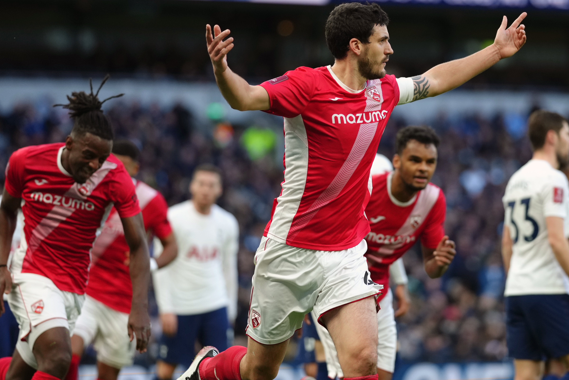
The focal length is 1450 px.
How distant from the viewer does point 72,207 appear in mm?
10566

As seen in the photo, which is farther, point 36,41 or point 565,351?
point 36,41

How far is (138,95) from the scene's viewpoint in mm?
41011

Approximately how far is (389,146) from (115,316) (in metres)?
26.0

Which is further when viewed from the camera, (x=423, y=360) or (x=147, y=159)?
(x=147, y=159)

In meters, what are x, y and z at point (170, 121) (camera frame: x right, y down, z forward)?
(-3.05, -1.83, 39.00)

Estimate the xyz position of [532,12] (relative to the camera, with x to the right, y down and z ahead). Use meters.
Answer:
(6.88, -4.90, 40.28)

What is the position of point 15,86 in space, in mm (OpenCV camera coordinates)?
(-7412, -2851, 40099)

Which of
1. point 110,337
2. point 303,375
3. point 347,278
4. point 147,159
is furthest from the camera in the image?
point 147,159

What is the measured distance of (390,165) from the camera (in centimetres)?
1523

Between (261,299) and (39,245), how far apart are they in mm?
2457

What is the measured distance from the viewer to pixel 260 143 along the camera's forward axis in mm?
41824

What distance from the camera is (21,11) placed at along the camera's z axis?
4455 centimetres

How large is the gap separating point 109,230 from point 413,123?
99.6 feet

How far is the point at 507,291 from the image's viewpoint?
12615 mm

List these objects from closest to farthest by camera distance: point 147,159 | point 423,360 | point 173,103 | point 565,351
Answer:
point 565,351
point 423,360
point 147,159
point 173,103

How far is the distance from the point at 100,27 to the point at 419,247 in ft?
53.4

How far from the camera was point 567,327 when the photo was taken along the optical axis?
38.9 ft

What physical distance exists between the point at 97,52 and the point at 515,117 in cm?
1313

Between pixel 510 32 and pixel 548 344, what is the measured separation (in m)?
3.40

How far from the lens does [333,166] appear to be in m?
8.62

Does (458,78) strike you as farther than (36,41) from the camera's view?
No

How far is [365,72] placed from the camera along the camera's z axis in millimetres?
8718
